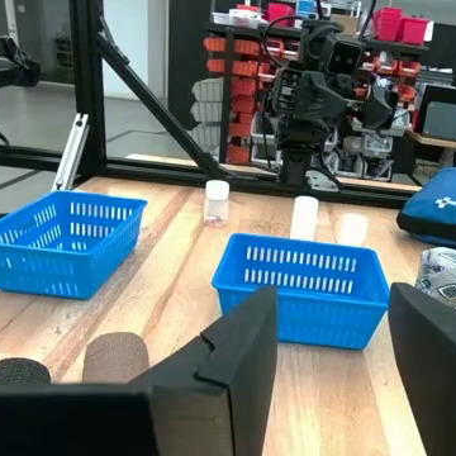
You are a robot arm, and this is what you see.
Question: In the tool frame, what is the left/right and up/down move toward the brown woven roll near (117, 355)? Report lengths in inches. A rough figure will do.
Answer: 5 in to the left, then 5 in down

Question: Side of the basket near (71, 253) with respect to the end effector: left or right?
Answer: Left

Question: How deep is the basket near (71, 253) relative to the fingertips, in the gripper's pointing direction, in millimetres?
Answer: 227 mm

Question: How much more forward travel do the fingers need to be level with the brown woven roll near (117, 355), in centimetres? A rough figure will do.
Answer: 14 cm

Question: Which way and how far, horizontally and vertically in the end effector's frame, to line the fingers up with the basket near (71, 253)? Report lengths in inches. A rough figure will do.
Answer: 8 in to the left, then 3 in down

